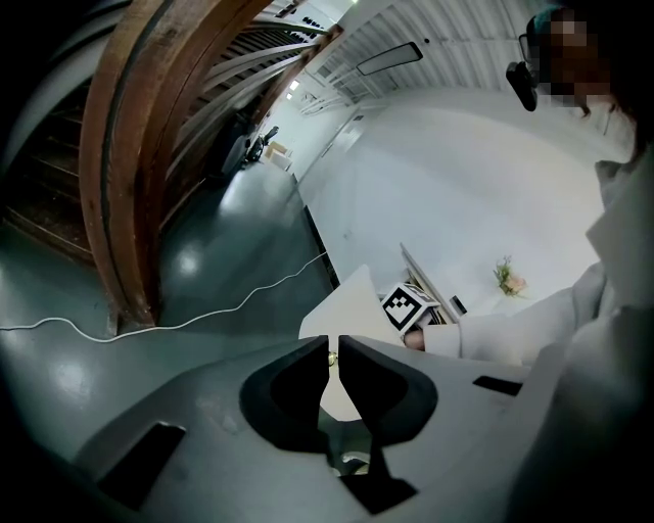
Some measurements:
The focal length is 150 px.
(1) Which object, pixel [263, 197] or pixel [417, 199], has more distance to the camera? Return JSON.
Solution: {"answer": "pixel [263, 197]"}
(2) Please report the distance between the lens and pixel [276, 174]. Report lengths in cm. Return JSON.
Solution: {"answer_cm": 296.4}
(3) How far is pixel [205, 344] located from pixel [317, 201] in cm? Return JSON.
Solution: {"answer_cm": 206.3}
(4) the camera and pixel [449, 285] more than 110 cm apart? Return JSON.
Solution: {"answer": false}
